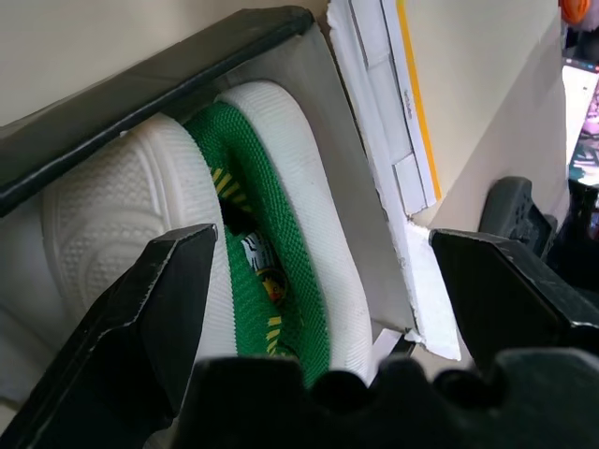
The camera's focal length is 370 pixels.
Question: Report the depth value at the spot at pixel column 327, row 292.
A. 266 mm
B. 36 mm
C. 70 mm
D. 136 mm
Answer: D

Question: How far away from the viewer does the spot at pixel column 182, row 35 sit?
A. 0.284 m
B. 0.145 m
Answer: B

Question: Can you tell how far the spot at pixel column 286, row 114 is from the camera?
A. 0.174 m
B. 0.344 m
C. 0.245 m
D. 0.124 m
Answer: D

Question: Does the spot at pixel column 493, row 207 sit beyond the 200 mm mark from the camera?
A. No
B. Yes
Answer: B

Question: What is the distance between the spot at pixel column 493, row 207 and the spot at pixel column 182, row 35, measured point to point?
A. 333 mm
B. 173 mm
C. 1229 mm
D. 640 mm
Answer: A

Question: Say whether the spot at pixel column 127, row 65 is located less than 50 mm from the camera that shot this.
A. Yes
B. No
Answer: B

